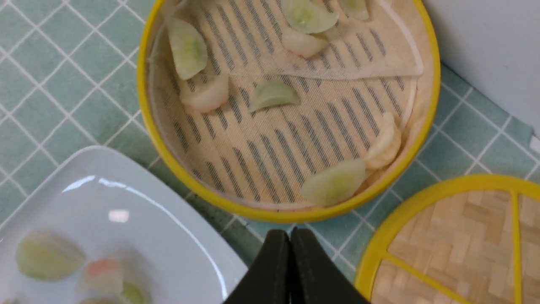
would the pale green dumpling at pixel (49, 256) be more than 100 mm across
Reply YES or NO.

NO

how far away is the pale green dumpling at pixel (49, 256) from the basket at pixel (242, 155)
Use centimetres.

approx. 19.8 cm

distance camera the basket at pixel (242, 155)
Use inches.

approx. 13.9 in

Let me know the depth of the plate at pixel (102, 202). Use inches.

approx. 14.4 in

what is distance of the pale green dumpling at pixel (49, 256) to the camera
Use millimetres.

approx. 349 mm

